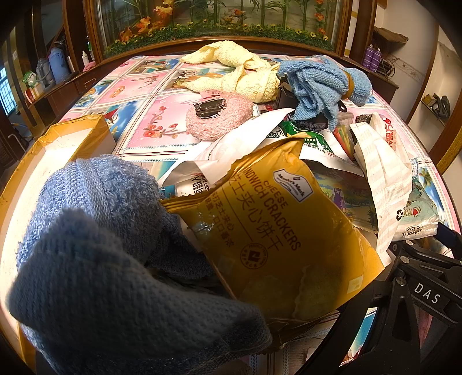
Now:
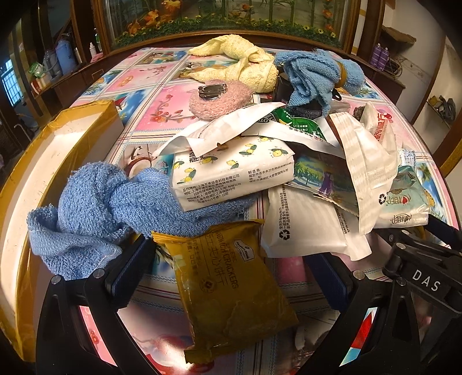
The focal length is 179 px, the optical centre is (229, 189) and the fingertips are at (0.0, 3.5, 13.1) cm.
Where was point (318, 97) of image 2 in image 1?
[324, 110]
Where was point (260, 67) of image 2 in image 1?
[258, 76]
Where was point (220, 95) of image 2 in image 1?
[220, 112]
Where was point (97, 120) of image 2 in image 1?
[87, 137]
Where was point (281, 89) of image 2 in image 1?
[284, 101]
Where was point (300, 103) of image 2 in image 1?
[306, 117]
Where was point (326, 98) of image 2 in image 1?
[333, 112]
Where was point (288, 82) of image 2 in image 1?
[293, 93]
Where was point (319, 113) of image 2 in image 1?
[324, 126]
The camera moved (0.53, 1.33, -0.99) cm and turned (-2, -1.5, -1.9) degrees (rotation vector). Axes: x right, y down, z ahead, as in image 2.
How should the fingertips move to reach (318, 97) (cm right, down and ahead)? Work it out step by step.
Same point in image 1: (324, 110)
Lens distortion: large, but it has little effect on this depth
With the camera's turn undone = (324, 110) rotated by (2, 1.5, 1.9) degrees = (334, 105)
Shift in x = 334 - 318 = 16 px
Pixels from centre = 334 - 229 = 105 px
Depth = (focal length * move right - pixels from centre * move ahead) / shift = (179 * 0.53 - 105 * (-0.99)) / 16 = (94.87 - (-103.95)) / 16 = 198.82 / 16 = 12.4 cm
Right of the camera ≈ 7.6 cm
Down from the camera ≈ -7.9 cm
From the fingertips = (right, down, depth) - fingertips = (7.6, -7.9, 12.4) - (0.0, 3.5, 13.1) = (7.6, -11.4, -0.7) cm
Between the fingers? no
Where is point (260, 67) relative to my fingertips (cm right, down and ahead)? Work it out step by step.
Same point in image 1: (258, 76)
Lens distortion: too large to triangulate
Depth by eye ≈ 19.3 cm
Right of the camera ≈ 4.2 cm
Down from the camera ≈ -15.9 cm
From the fingertips = (right, down, depth) - fingertips = (4.2, -15.9, 19.3) - (0.0, 3.5, 13.1) = (4.2, -19.4, 6.2) cm
Between the fingers? no
